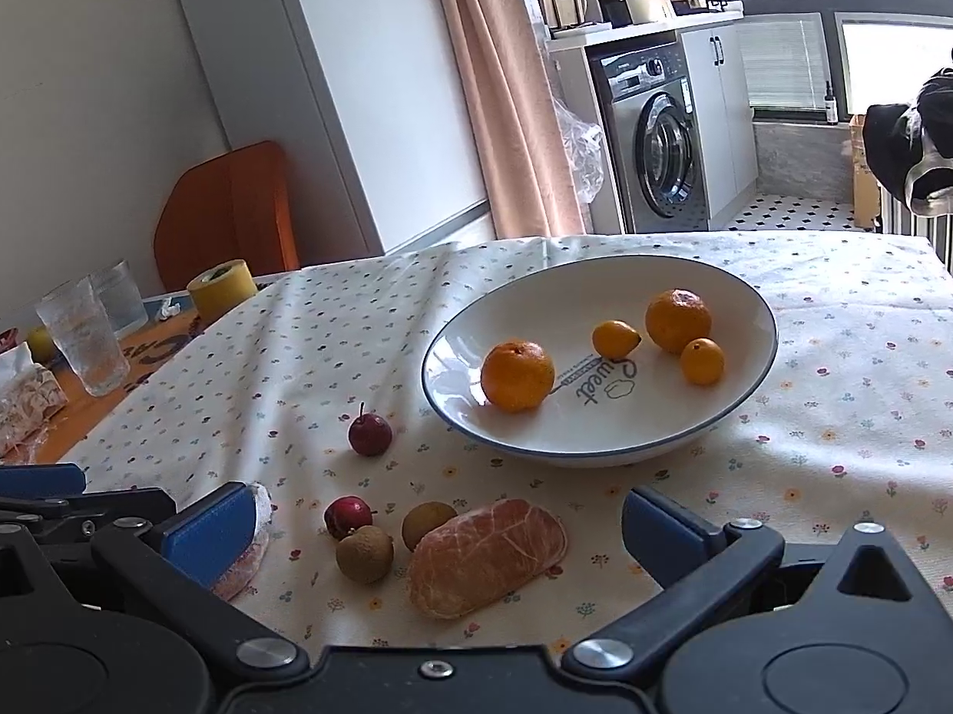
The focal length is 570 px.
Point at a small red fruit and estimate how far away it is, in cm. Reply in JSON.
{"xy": [349, 514], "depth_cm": 27.4}
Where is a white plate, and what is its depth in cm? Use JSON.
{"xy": [604, 413], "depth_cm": 30.6}
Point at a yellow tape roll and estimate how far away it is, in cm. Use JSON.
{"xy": [220, 289], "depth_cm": 63.3}
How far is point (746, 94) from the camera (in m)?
2.176
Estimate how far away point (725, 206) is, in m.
2.150
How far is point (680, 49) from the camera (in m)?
1.758
